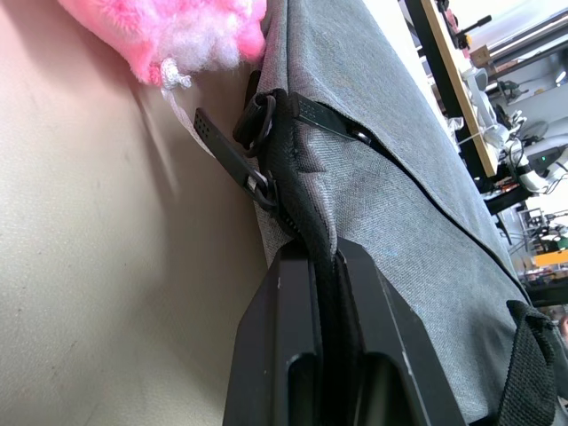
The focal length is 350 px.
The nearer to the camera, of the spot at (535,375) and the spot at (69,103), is the spot at (69,103).
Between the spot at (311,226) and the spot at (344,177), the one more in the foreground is the spot at (311,226).
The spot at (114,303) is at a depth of 90 mm.
